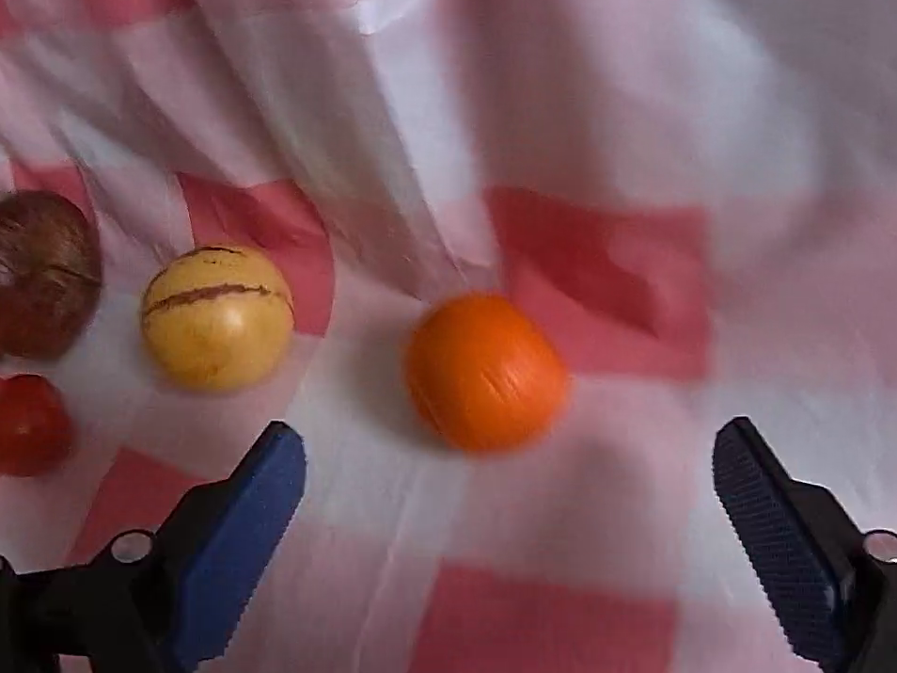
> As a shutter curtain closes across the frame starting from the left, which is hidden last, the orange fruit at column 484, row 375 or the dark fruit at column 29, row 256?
The orange fruit.
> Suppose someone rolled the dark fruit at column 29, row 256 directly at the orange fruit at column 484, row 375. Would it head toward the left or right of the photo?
Right.
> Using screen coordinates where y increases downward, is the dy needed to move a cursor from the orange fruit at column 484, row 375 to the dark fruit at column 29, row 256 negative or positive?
Negative.
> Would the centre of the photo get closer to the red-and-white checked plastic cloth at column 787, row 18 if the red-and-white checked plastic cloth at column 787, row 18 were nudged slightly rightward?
No.
